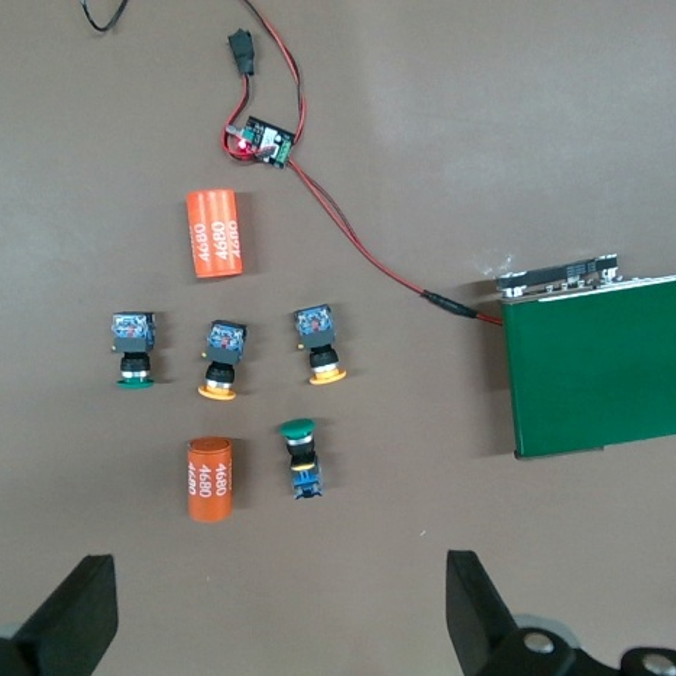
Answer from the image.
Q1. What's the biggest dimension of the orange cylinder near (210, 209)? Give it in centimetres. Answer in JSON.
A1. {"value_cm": 8.0}

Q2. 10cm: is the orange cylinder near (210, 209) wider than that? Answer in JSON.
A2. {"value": false}

